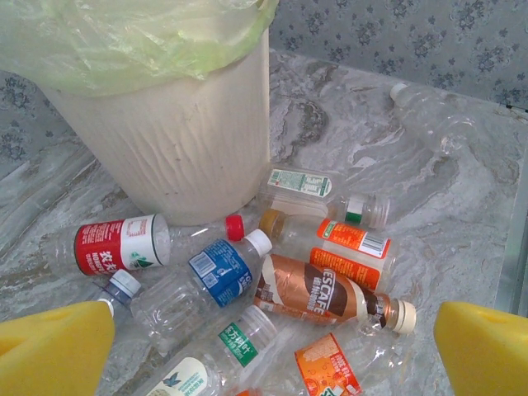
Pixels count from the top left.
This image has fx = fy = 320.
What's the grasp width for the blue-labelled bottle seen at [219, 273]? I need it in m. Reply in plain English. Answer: In reality, the blue-labelled bottle seen at [219, 273] is 0.059 m wide.
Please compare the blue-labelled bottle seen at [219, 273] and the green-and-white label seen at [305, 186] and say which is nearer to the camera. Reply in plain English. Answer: Looking at the blue-labelled bottle seen at [219, 273] and the green-and-white label seen at [305, 186], what sits nearer the lens is the blue-labelled bottle.
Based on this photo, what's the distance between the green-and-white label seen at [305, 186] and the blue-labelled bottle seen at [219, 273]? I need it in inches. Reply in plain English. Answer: The green-and-white label seen at [305, 186] and the blue-labelled bottle seen at [219, 273] are 5.8 in apart.
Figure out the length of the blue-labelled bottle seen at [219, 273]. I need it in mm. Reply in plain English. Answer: In the real world, the longest dimension of the blue-labelled bottle seen at [219, 273] is about 157 mm.
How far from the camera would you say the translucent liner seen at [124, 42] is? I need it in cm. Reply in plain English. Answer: The distance from the camera to the translucent liner seen at [124, 42] is 21.2 cm.
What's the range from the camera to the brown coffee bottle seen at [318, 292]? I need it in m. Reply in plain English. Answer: The brown coffee bottle seen at [318, 292] sits 0.317 m from the camera.
